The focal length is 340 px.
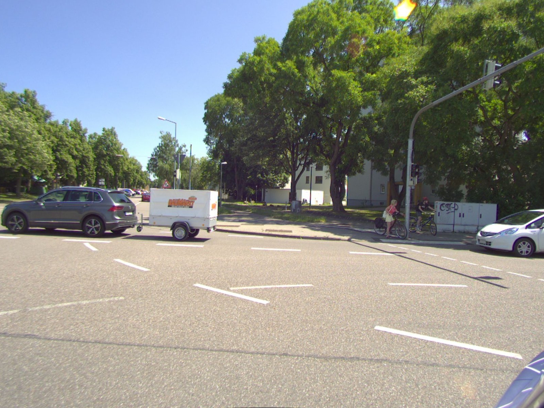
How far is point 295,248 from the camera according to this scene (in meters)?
10.1

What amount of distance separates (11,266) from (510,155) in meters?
21.1

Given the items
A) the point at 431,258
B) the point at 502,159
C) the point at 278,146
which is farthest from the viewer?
the point at 278,146

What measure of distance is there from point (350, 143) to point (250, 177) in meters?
35.0

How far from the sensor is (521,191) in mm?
17051

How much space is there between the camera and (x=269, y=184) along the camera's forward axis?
69403mm

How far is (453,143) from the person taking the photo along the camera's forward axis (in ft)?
51.7

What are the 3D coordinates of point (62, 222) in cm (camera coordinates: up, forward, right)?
(-58, 1112, -700)

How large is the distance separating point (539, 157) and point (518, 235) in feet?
39.3

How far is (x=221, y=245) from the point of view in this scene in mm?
10174

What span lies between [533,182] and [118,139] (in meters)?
79.0

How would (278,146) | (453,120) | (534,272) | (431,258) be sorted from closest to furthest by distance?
(534,272) < (431,258) < (453,120) < (278,146)

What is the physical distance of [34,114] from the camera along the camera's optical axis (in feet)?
146

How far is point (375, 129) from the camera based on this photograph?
24161 millimetres

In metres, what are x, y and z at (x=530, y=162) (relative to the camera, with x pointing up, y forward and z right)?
(1.98, 17.01, 12.81)

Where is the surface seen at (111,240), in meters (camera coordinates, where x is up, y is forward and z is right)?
(-1.09, 10.26, -4.92)

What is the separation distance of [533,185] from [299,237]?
1216cm

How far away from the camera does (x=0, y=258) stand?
695cm

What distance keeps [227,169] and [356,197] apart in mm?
26636

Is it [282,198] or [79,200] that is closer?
[79,200]

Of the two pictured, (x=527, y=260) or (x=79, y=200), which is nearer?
(x=527, y=260)

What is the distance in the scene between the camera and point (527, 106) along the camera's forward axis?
1366 centimetres

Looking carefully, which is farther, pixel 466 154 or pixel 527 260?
pixel 466 154
